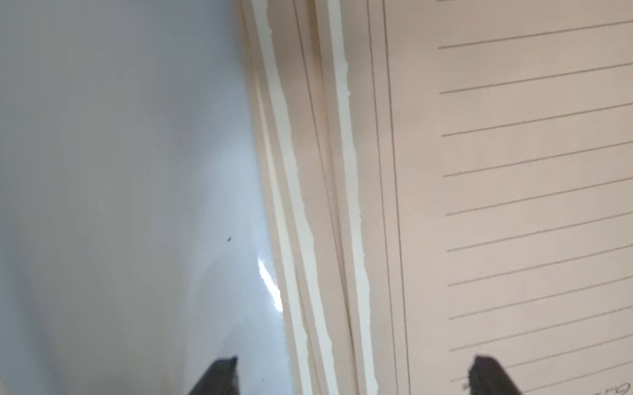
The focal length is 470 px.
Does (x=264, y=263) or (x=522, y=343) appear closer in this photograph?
(x=264, y=263)

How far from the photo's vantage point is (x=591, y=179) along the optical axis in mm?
145

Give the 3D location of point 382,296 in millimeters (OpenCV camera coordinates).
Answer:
(22, 28, 154)

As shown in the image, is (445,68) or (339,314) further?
(339,314)

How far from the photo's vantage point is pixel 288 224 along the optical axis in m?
0.140

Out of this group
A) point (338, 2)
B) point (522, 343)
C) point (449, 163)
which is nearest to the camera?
point (338, 2)

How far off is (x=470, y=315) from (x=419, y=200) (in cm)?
4.6

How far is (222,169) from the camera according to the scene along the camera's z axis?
130mm

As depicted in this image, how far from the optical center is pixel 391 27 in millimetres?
119

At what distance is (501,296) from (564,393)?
52 mm

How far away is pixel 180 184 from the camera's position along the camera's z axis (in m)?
0.131

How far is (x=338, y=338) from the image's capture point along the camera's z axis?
0.158 m

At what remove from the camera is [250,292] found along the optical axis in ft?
0.484

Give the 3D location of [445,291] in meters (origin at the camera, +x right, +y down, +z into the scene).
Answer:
(0.042, 0.027, 0.156)

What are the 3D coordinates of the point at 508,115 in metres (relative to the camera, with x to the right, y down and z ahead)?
(0.057, -0.023, 0.133)

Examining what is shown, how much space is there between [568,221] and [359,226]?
0.229 ft

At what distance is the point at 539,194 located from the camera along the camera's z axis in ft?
0.477

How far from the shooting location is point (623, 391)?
0.185 metres

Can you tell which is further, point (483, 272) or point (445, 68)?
point (483, 272)

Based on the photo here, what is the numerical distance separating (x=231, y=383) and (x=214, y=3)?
7.9cm

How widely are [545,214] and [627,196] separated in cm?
3.0

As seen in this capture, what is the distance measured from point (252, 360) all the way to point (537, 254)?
3.80 inches

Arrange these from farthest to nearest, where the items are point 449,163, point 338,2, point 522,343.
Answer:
point 522,343 > point 449,163 > point 338,2
